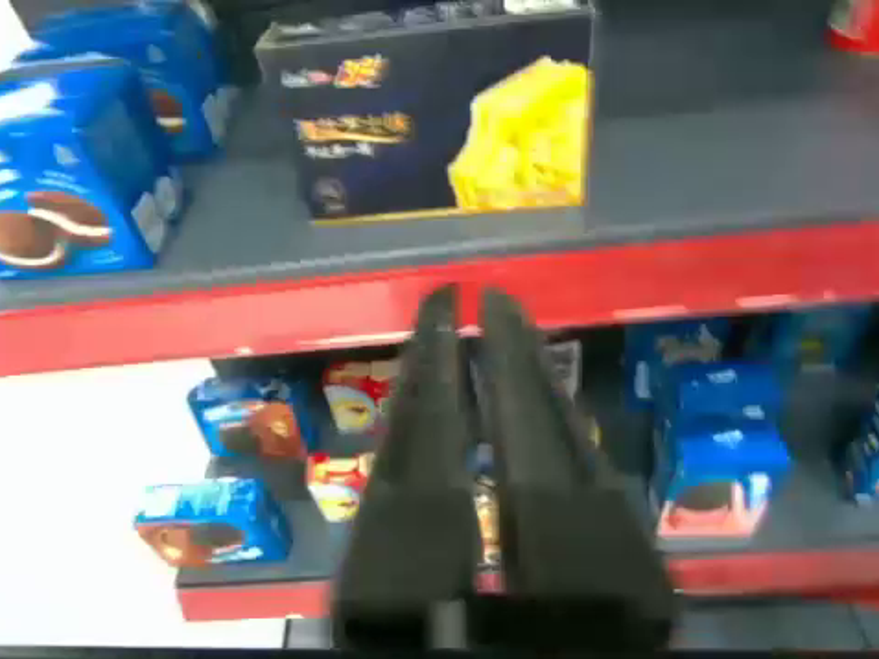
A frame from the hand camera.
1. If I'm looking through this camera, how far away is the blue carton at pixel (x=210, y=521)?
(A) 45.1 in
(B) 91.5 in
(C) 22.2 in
C
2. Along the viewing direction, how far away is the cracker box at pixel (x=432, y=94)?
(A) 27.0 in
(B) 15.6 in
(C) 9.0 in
C
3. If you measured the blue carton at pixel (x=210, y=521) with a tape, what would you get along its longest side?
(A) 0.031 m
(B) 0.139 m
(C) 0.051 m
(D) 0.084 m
B
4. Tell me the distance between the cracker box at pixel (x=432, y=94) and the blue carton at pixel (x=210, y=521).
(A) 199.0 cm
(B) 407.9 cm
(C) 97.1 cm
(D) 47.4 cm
D
